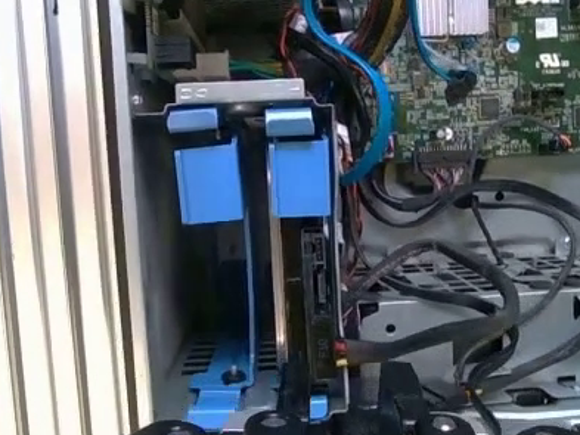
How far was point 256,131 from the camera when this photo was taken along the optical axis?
21.3 centimetres

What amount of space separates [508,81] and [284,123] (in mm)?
196

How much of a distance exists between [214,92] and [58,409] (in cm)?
26.5

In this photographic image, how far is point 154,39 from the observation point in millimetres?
212

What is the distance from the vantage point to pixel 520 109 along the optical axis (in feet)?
1.102

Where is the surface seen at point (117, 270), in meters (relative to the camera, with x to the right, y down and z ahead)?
(-0.056, 0.017, 0.192)

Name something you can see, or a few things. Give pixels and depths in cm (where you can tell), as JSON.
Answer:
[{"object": "disk", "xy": [304, 288], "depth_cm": 21.0}, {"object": "black wire", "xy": [419, 341]}, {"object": "blue cable", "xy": [384, 106]}]

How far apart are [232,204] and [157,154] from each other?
0.131 feet

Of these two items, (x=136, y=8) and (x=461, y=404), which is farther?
(x=461, y=404)

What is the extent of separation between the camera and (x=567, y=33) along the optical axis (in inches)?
13.11

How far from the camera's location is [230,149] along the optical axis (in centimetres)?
20.0

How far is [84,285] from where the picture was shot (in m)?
0.361

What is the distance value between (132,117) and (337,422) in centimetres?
13.0

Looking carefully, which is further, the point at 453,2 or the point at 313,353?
the point at 453,2

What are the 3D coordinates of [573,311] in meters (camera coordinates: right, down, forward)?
(0.132, 0.044, 0.269)

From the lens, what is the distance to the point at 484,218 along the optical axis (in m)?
0.354

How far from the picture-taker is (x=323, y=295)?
0.692 feet
